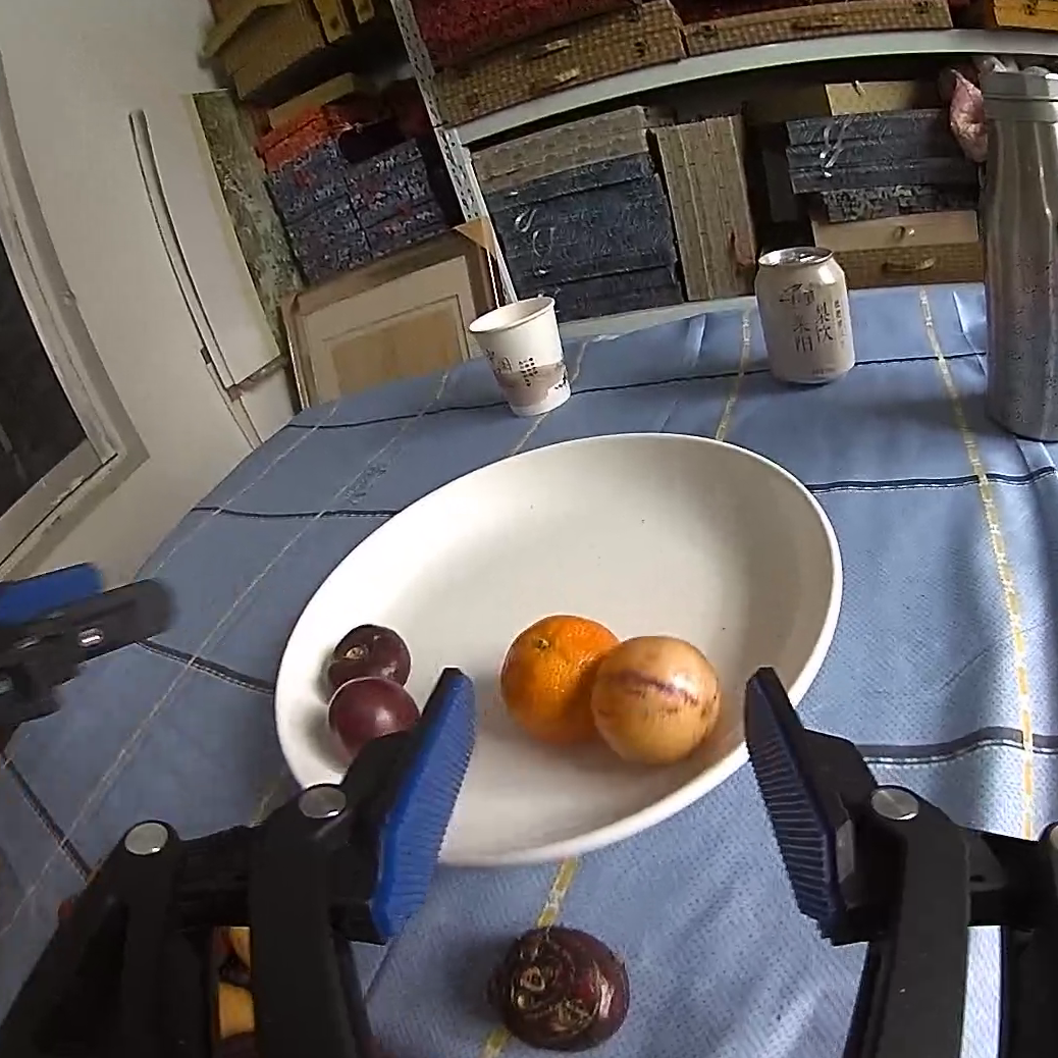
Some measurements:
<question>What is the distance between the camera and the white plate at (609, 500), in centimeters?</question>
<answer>around 35.1 centimeters</answer>
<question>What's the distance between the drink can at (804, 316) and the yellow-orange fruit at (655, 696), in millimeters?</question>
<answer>around 305 millimeters</answer>
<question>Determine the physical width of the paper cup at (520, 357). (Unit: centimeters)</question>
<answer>around 6.1 centimeters</answer>
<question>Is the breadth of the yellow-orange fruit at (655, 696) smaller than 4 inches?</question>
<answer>yep</answer>
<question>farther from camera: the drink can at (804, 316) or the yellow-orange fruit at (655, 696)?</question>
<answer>the drink can</answer>
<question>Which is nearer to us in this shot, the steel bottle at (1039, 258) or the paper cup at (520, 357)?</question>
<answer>the steel bottle</answer>
